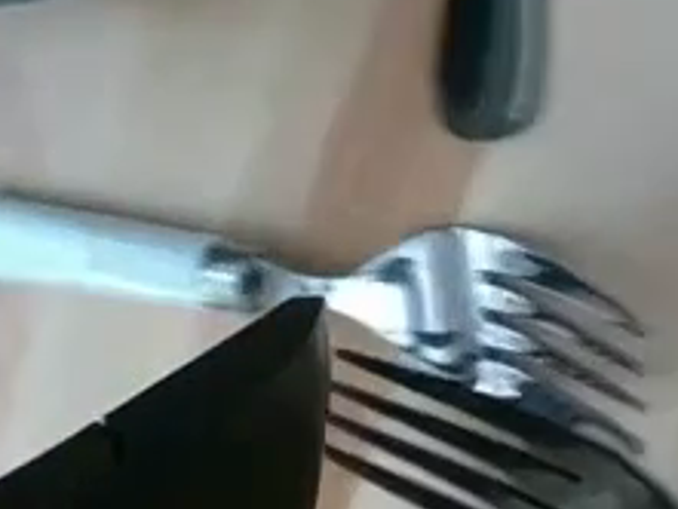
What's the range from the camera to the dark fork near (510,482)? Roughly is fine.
approximately 0.15 meters

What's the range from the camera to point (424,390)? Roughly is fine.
approximately 0.16 meters

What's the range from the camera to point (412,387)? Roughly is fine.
approximately 0.16 meters

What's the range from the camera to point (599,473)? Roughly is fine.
approximately 0.14 meters

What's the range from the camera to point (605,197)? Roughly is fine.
approximately 0.13 meters

